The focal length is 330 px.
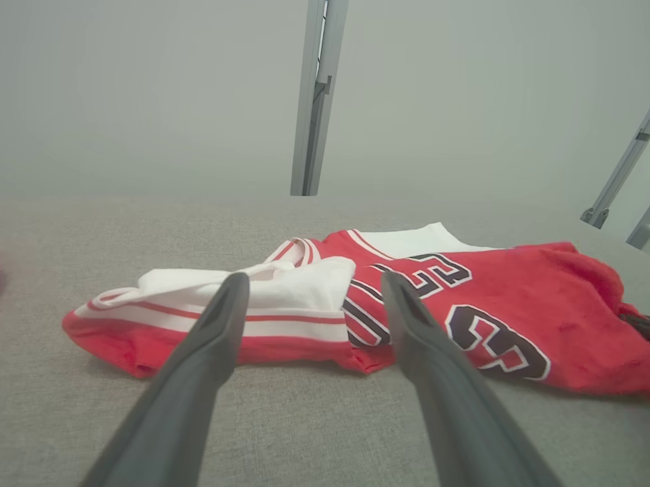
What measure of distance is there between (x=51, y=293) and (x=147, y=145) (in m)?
0.474

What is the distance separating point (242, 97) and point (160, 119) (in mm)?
156

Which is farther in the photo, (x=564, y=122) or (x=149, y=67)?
(x=564, y=122)

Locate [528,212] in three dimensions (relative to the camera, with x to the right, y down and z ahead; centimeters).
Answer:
(35.2, -5.4, 57.4)

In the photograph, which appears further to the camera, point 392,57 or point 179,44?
point 392,57

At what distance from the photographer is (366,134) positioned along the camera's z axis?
742mm

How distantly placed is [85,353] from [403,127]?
72.5 cm

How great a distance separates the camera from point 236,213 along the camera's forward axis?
14.88 inches

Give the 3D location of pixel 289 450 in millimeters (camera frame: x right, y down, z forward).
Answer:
(-18, 108, 166)

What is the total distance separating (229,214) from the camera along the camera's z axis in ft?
1.233

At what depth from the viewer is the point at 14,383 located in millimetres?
167

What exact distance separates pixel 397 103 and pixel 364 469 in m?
0.712

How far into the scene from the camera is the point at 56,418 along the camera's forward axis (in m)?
0.157

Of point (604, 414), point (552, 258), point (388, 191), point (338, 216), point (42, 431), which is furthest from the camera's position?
point (388, 191)

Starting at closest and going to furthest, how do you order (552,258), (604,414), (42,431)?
1. (42,431)
2. (604,414)
3. (552,258)

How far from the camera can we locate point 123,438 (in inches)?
2.12

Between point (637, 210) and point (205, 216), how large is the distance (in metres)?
1.219

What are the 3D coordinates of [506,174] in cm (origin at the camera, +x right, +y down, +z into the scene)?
(48.5, -18.6, 89.4)

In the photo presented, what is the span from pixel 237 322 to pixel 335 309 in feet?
0.369

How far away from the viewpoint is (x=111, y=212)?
0.344m

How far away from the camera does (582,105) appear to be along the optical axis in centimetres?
83.9

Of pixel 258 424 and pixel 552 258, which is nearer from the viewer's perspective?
pixel 258 424

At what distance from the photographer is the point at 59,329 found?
20.0 cm
